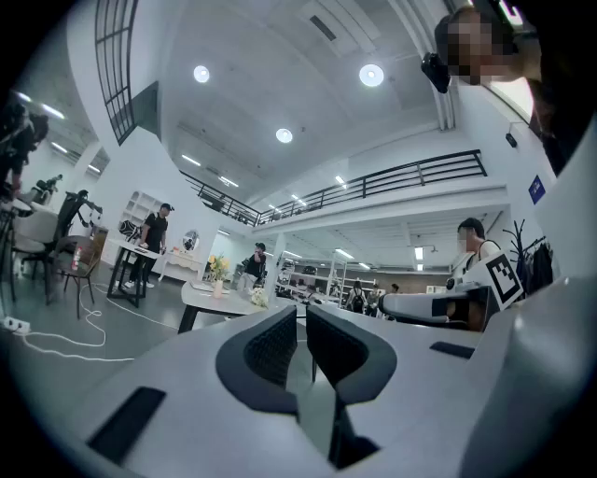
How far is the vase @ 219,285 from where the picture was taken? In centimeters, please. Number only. 82
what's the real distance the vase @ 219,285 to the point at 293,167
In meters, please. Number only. 6.35
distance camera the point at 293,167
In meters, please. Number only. 6.08
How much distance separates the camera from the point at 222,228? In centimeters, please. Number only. 543
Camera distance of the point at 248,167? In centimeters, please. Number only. 654
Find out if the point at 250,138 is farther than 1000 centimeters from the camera No
